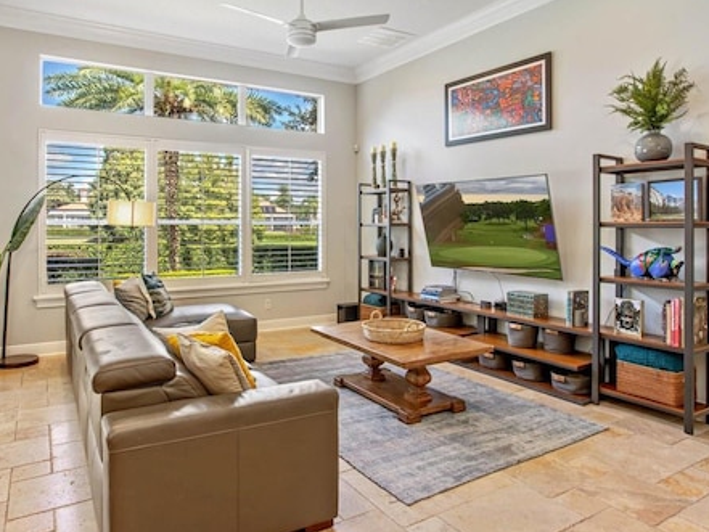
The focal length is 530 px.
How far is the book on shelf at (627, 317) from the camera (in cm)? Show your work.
Edge pixels: (628, 298), (628, 334)
True span ≈ 25.9 cm
Span in the image = 334 − 298 = 36 px
Distance from the camera = focal length × true span / span in the image = 530 × 25.9 / 36 = 381.3 cm
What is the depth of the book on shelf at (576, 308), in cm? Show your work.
Edge pixels: (578, 288), (577, 327)
True span ≈ 30.3 cm
Span in the image = √((578 − 577)² + (327 − 288)²) = 39 px
Distance from the camera = focal length × true span / span in the image = 530 × 30.3 / 39 = 411.8 cm
